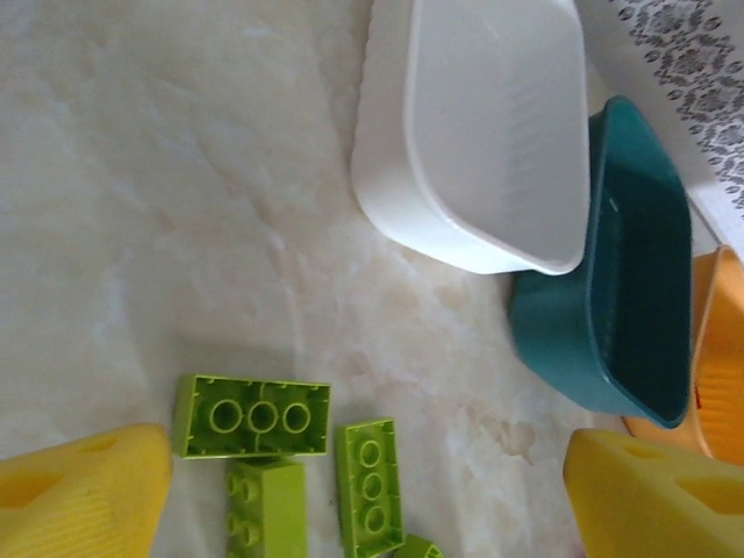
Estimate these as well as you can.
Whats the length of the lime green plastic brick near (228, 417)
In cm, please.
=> I'd guess 6.6 cm.
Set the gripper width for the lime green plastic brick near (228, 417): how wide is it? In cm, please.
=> 3.1 cm
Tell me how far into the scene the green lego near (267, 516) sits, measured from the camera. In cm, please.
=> That's 17.6 cm.
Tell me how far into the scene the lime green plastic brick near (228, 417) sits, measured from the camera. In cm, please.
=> 18.8 cm.
